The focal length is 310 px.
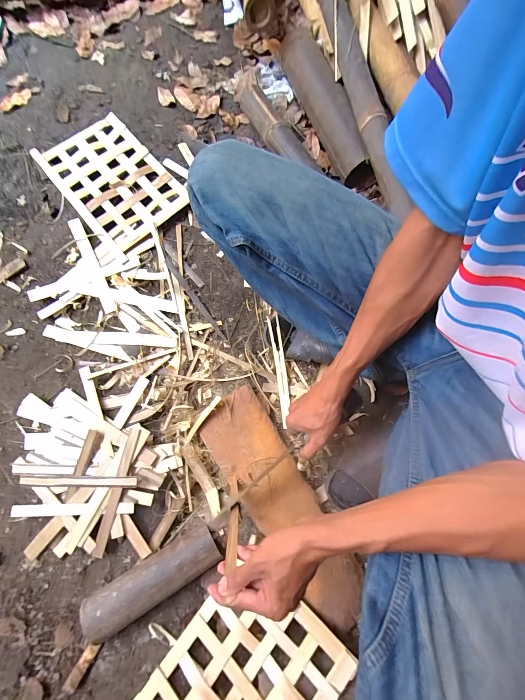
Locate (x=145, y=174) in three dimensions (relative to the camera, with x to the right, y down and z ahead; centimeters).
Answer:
(-27.7, -41.7, 73.7)

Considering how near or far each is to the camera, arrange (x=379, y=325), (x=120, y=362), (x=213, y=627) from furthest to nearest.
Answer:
(x=120, y=362)
(x=213, y=627)
(x=379, y=325)

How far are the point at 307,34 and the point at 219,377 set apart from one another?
89.1cm

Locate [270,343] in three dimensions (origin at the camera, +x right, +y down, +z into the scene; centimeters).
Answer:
(1.7, -1.3, 63.7)

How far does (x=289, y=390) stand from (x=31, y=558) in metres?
0.553

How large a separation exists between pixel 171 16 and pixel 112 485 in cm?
120.0

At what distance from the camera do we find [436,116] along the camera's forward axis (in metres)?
0.247

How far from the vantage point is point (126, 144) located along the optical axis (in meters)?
0.747

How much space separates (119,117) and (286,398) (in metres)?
0.812

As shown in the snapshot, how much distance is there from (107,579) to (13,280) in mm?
637

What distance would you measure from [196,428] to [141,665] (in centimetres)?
38.9

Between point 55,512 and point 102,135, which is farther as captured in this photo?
point 102,135

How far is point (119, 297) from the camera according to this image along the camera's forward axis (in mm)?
665

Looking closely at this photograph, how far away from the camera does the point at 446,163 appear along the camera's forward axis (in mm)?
260

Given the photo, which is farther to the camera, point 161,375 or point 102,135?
point 102,135

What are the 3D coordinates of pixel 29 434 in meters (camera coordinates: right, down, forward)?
(-0.450, 0.163, 0.597)

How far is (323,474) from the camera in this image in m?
0.591

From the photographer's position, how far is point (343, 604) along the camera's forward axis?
518 mm

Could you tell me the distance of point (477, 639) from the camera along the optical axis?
25.2 centimetres

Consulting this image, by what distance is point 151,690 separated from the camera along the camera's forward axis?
0.495 m

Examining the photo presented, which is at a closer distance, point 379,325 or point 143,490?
point 379,325

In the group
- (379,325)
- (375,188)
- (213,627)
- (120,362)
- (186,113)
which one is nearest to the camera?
(379,325)

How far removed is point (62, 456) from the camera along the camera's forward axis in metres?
0.580
